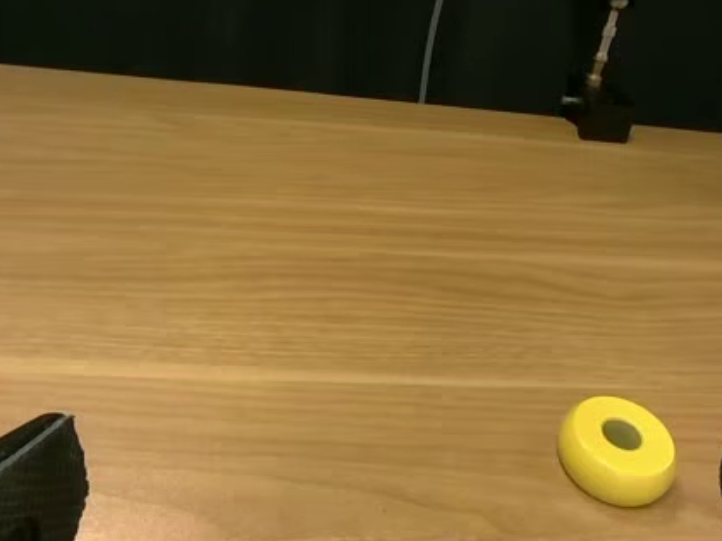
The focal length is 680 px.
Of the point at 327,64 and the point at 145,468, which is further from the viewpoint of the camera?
the point at 327,64

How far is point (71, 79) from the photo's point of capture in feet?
1.839

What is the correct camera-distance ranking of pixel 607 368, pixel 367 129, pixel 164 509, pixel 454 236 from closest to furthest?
pixel 164 509, pixel 607 368, pixel 454 236, pixel 367 129

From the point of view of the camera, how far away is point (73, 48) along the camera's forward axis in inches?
24.53

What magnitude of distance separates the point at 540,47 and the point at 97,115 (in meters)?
0.413

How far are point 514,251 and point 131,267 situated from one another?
0.745 ft

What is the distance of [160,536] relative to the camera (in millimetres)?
247

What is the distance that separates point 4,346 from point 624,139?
508 mm

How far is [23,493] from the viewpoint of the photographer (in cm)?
7.3

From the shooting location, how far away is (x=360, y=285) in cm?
37.7

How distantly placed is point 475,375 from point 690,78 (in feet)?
1.703

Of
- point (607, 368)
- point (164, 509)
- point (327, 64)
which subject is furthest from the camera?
point (327, 64)

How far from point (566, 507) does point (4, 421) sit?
22.8cm

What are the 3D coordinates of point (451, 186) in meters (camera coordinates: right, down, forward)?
(0.066, -0.062, 0.485)

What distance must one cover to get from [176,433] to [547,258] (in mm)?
249

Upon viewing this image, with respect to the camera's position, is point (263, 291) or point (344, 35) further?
point (344, 35)

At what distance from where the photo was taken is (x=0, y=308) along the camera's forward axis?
1.087 feet

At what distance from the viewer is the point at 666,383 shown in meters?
0.338

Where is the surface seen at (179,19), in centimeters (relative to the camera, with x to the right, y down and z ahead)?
(-16.7, -23.2, 61.2)

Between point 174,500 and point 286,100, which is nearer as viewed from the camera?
point 174,500

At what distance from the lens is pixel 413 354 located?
1.104ft

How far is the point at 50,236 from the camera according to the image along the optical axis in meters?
0.382

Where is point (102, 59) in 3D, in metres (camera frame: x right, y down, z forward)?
(-0.243, -0.199, 0.629)
